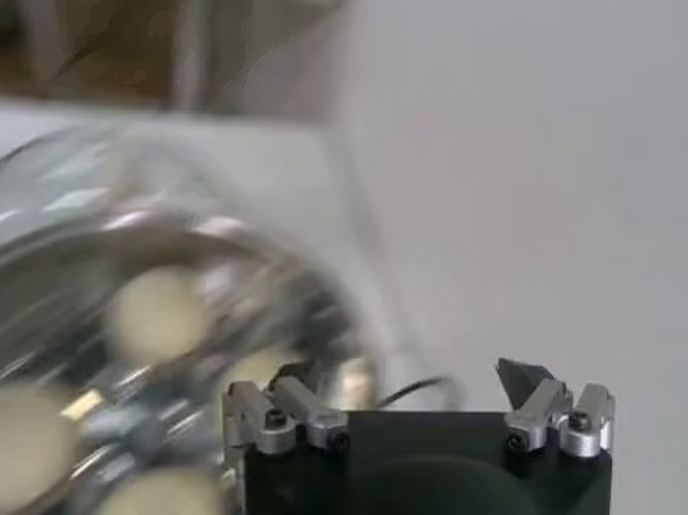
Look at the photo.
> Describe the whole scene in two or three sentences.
A black gripper with silver, jointed fingers reaches in from the bottom edge, over a pale surface. To the left is a shiny round metal vessel holding several pale, round items, with something clear and glassy behind it. The image is blurry, with a plain, light grey area on the right and brown tones at the top left.
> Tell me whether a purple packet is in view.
No, there isn't one.
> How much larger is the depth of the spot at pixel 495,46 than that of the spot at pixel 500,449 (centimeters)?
~32.0cm
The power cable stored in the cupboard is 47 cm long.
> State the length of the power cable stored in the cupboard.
47 cm
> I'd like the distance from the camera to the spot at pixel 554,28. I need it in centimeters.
~39.0cm
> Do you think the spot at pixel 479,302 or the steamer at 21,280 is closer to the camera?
The steamer at 21,280
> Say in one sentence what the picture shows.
It shows a robot gripper beside a round, shiny metal container with pale, round items in it.
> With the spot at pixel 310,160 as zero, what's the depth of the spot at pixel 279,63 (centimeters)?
~30.6cm
